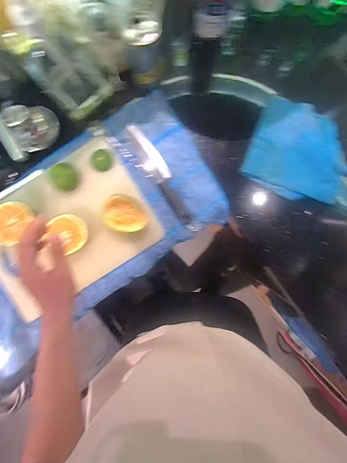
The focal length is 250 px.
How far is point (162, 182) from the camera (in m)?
0.524
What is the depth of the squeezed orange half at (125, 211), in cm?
50.9
